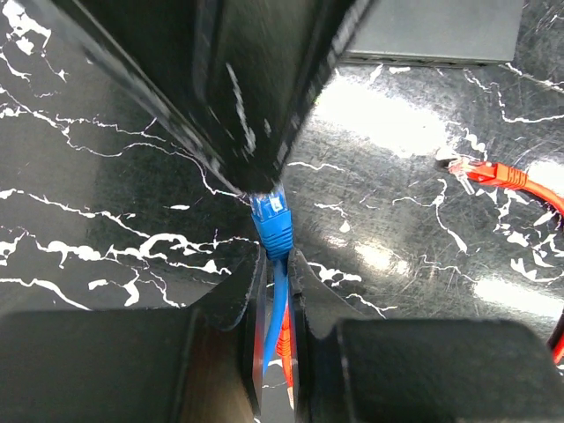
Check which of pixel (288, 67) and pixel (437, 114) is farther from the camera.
pixel (437, 114)
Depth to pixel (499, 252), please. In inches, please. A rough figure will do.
8 in
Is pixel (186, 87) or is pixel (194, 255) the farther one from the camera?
pixel (194, 255)
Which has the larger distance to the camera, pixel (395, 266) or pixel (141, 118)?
pixel (395, 266)
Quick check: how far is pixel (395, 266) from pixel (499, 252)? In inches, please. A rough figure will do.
3 in
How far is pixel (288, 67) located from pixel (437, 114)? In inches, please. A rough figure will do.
6 in
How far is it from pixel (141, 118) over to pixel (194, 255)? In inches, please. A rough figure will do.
3 in
